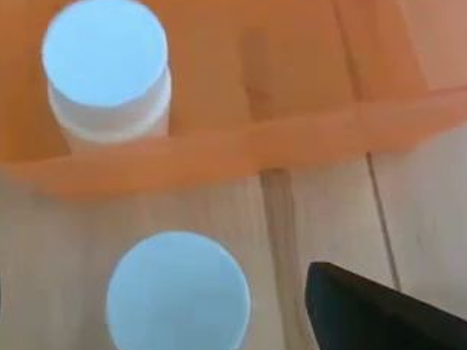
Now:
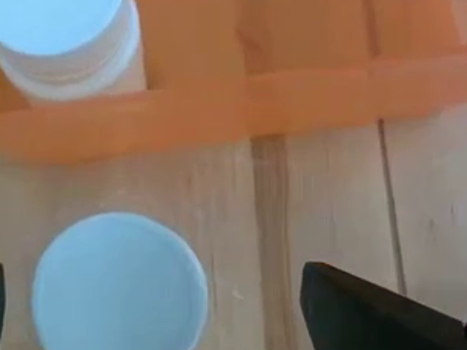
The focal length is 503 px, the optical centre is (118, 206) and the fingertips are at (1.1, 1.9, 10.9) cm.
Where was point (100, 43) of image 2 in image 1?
[146, 97]
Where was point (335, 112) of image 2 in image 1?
[332, 147]
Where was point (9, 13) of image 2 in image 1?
[73, 72]
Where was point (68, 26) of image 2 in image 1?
[121, 82]
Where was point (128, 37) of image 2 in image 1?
[165, 93]
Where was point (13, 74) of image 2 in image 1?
[69, 123]
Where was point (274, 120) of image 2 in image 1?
[281, 155]
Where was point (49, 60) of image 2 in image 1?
[107, 110]
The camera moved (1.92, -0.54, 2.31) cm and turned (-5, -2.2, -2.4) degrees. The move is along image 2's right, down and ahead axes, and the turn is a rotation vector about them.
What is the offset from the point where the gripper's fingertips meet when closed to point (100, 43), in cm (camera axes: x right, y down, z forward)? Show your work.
Same point in image 1: (146, 97)
Lens distortion: small
Corrected for the turn = (146, 97) rotated by (5, 2.2, 2.4) degrees = (172, 51)
Disparity in x = 172 - 100 = 72 px
Pixels from centre = 172 - 118 = 54 px
Depth = (focal length × move right - pixels from centre × move ahead) / disparity = (503 × 1.92 - 54 × 2.31) / 72 = (965.76 - 124.74) / 72 = 841.02 / 72 = 11.7 cm
Right of the camera = (x - centre x) × depth / focal length = (100 - 118) × 11.7 / 503 = -0.4 cm
Down from the camera = (y - centre y) × depth / focal length = (43 - 206) × 11.7 / 503 = -3.8 cm
From the fingertips = (right, down, depth) - fingertips = (-0.4, -3.8, 11.7) - (1.1, 1.9, 10.9) = (-1.5, -5.7, 0.8) cm
Between the fingers? no
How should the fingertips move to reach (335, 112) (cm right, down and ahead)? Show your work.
Same point in image 1: (332, 147)
Lens distortion: small
Corrected for the turn = (332, 147) rotated by (5, 2.2, 2.4) degrees = (362, 110)
Disparity in x = 362 - 335 = 27 px
Pixels from centre = 362 - 118 = 244 px
Depth = (focal length × move right - pixels from centre × move ahead) / disparity = (503 × 1.92 - 244 × 2.31) / 27 = (965.76 - 563.64) / 27 = 402.12 / 27 = 14.9 cm
Right of the camera = (x - centre x) × depth / focal length = (335 - 118) × 14.9 / 503 = 6.4 cm
Down from the camera = (y - centre y) × depth / focal length = (112 - 206) × 14.9 / 503 = -2.8 cm
From the fingertips = (right, down, depth) - fingertips = (6.4, -2.8, 14.9) - (1.1, 1.9, 10.9) = (5.3, -4.7, 4.0) cm
Between the fingers? no
